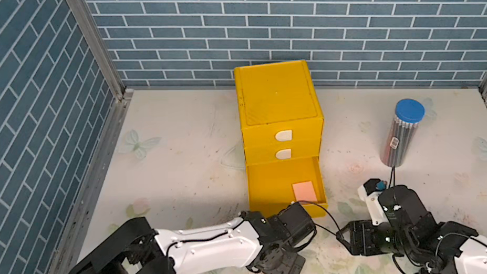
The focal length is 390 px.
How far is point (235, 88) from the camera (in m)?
0.934
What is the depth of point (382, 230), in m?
0.738
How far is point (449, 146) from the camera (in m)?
1.103
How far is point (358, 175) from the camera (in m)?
1.037
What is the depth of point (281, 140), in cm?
89.0
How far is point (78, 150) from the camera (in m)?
1.045
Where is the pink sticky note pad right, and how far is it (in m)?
(305, 190), 0.984 m
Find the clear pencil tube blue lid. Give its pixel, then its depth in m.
(409, 112), 0.919 m
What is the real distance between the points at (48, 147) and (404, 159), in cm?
88.7
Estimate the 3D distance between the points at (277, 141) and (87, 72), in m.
0.616
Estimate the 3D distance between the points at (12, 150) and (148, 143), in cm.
35.2
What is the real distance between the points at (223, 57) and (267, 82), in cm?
30.1
